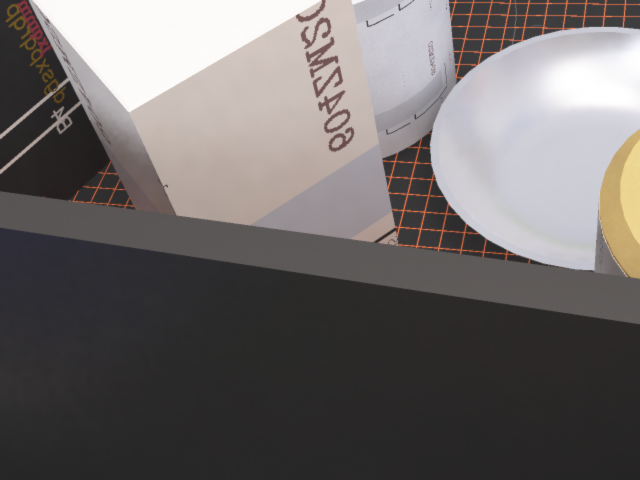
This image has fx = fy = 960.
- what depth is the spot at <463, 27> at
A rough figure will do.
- It's roughly 43cm from the lens.
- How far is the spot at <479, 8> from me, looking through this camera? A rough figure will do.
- 43cm, roughly.
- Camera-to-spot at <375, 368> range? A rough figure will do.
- Approximately 16cm.
